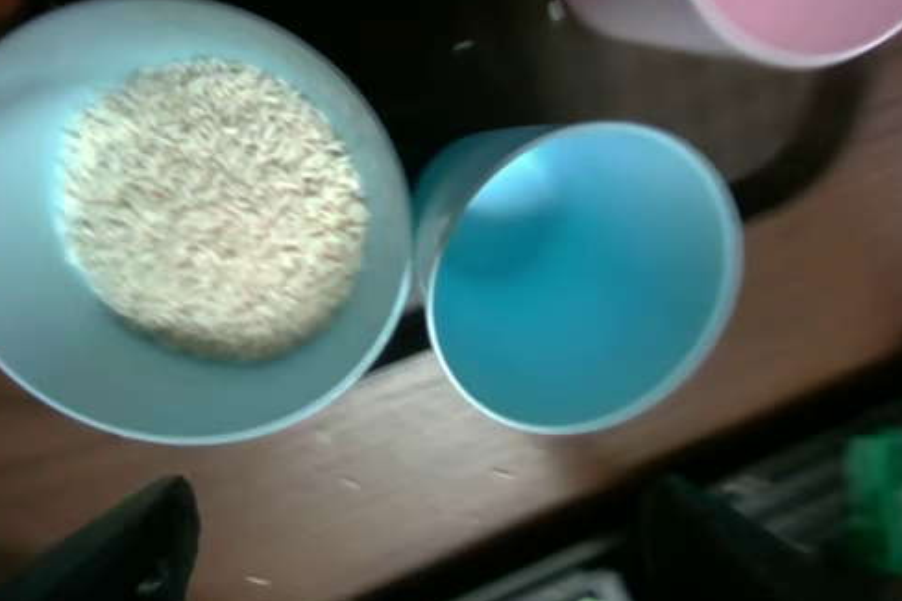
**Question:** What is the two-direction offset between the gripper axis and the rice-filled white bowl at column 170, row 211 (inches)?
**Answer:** Left 3.0 inches and up 0.6 inches

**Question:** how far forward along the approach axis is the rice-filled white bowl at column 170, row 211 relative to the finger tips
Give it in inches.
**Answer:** 4.1 inches

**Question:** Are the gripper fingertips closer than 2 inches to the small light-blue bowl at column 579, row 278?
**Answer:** No

